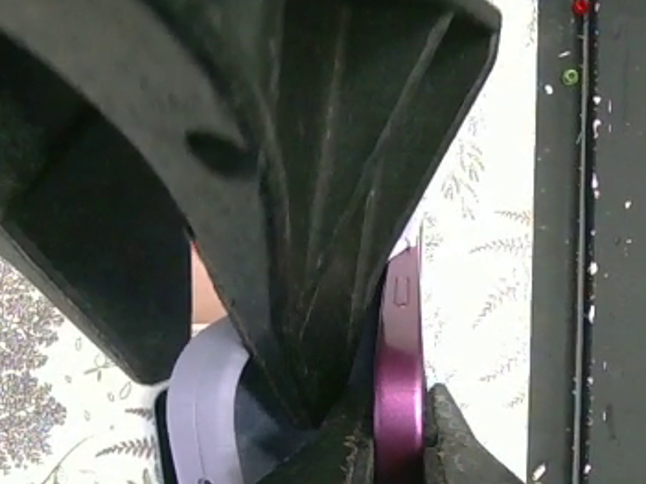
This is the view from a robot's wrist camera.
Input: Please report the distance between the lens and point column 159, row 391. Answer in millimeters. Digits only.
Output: 388
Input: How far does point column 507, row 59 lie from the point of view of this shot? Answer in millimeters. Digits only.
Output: 420
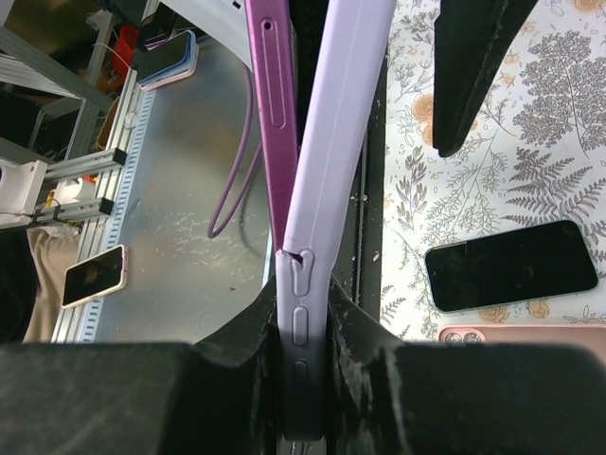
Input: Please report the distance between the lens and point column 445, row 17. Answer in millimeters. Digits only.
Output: 145
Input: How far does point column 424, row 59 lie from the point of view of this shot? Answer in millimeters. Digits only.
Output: 493
